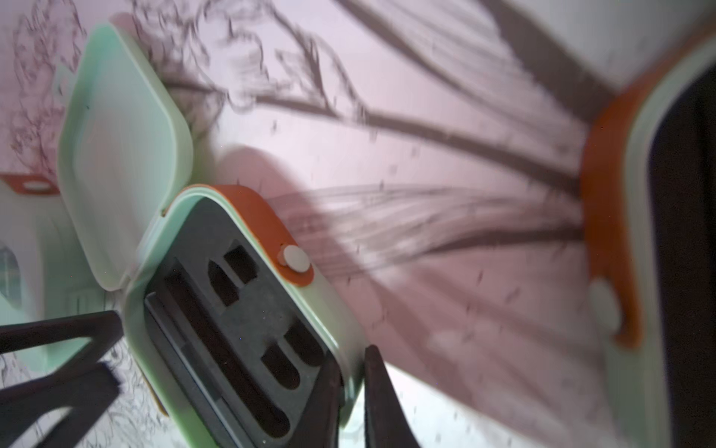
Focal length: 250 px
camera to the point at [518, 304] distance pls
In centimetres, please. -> 8.0 centimetres
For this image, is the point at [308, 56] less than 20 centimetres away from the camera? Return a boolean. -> true
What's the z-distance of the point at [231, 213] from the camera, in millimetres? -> 94 millimetres
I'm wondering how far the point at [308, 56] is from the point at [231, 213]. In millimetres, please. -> 63 millimetres
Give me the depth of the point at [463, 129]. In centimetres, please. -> 8.0 centimetres
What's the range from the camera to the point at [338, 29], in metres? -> 0.091 metres
